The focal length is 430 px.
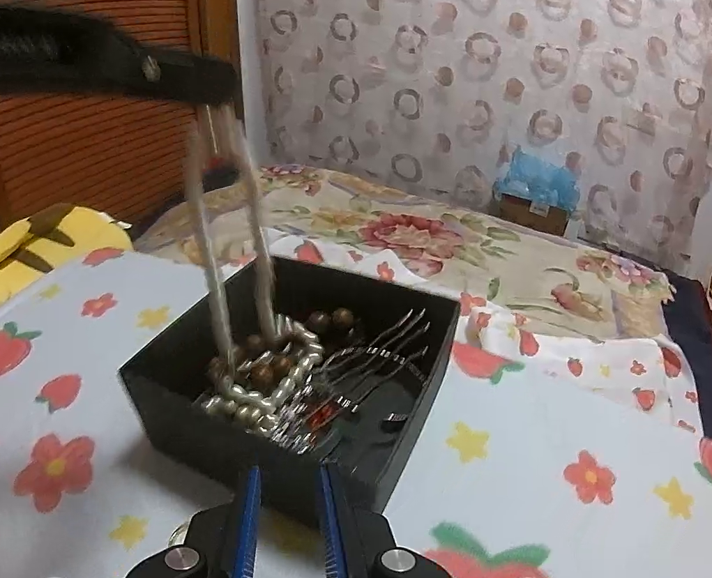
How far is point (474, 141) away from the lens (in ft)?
6.182

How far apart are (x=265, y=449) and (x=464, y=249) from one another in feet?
3.317

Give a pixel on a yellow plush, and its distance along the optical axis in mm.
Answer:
(34, 256), 562 mm

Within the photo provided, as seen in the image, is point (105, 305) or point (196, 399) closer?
point (196, 399)

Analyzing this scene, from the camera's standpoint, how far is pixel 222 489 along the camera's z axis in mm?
184

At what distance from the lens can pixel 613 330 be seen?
84.7 cm

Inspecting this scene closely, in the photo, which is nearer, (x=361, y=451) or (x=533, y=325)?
(x=361, y=451)

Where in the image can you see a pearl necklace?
(260,238)

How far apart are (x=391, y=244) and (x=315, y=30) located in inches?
56.41

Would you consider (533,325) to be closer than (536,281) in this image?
Yes

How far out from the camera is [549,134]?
1.731 meters

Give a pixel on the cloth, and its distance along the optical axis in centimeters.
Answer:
(12, 389), 22.9 centimeters

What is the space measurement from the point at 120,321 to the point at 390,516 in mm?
250

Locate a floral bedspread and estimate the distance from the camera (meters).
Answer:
(431,228), 1.189 meters

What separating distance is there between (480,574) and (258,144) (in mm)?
2409

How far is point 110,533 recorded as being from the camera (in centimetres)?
15.4

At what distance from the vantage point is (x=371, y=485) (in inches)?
5.26

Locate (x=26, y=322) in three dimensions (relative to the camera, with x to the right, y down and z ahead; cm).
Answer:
(-29.1, 1.7, 30.1)

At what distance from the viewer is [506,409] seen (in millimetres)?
241

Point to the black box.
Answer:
(349, 468)

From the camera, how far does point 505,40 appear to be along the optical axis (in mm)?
1598

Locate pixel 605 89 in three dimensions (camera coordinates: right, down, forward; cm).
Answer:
(111.2, -92.0, 151.0)
